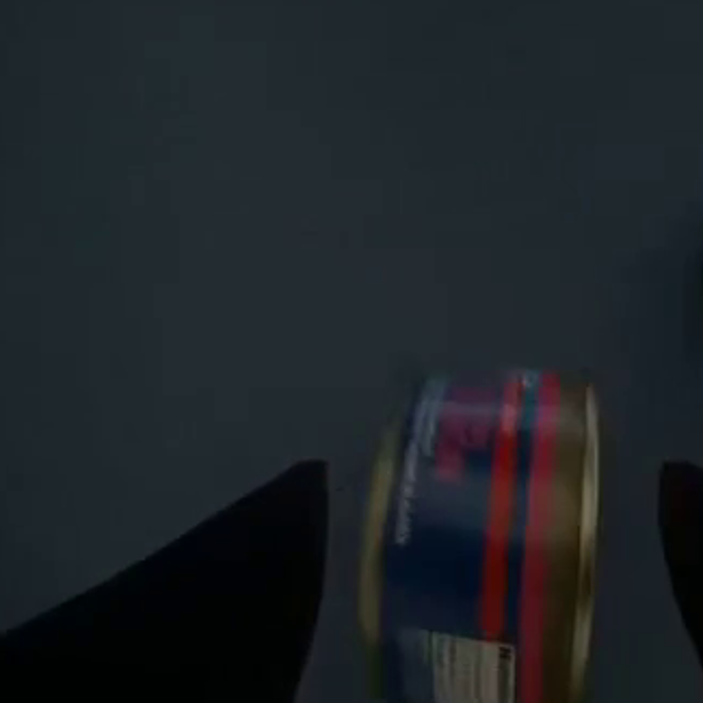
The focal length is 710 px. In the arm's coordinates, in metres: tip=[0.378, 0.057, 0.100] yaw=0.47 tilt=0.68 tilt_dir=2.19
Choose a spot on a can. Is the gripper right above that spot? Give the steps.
Can: pixel (476, 574)
Going straight down, the gripper lands at: (499, 502)
Gap right in the image ≈ -0.004 m
Gap up in the image ≈ -0.012 m
Image right, in the arm's axes = (cos(yaw), sin(yaw)) = (cos(0.47), sin(0.47)) = (0.892, 0.453)
Image up, in the arm's axes = (-sin(yaw), cos(yaw)) = (-0.453, 0.892)
Move = gap right * image right + gap up * image up = -0.004 * (0.892, 0.453) + (-0.012) * (-0.453, 0.892) = (0.002, -0.013) m
Goal = tip + move = (0.378, 0.057) + (0.002, -0.013) = (0.380, 0.044) m
Length of the move = sqrt(0.002^2 + (-0.013)^2) = 0.013 m
Lined up (within 0.02 m)? 0.013 < 0.02, so yes
